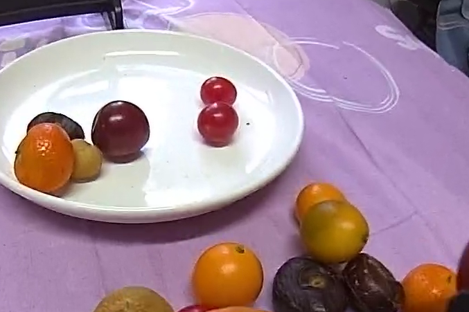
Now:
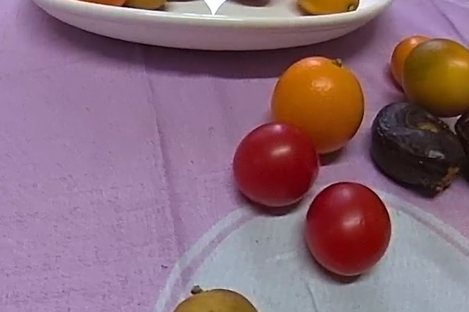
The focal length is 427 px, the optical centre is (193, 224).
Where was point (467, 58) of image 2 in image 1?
[353, 219]
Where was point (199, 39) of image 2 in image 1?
[134, 219]
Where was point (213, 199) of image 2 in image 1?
out of view
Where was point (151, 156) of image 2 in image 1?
out of view
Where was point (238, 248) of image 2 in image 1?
out of view
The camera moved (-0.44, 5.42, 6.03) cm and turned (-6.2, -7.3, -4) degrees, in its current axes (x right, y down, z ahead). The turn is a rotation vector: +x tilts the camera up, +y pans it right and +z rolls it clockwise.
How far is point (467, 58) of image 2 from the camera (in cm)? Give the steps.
In image 1: (353, 219)
Lens distortion: too large to triangulate
Depth by eye ≈ 15.1 cm
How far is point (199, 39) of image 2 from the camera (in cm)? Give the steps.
In image 1: (134, 219)
Lens distortion: too large to triangulate
Depth by eye ≈ 18.1 cm
